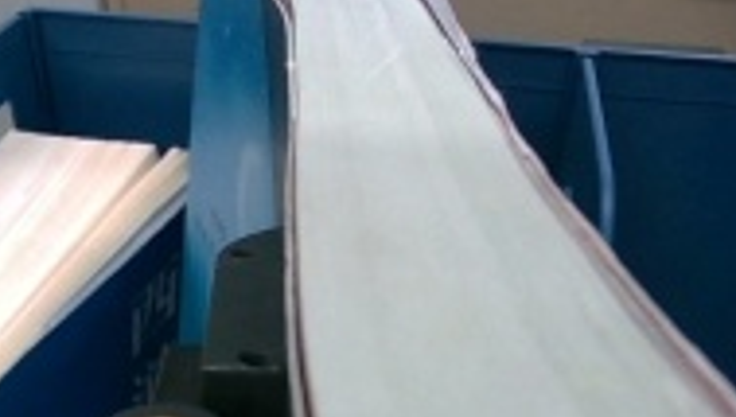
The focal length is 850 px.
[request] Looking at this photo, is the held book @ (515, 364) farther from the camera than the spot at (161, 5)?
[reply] no
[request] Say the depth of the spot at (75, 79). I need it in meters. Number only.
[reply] 0.261
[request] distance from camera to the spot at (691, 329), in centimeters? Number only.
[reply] 28.1
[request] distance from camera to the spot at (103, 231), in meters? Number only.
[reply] 0.209
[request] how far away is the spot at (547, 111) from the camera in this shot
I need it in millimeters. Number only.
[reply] 246
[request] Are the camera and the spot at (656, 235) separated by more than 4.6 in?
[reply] yes
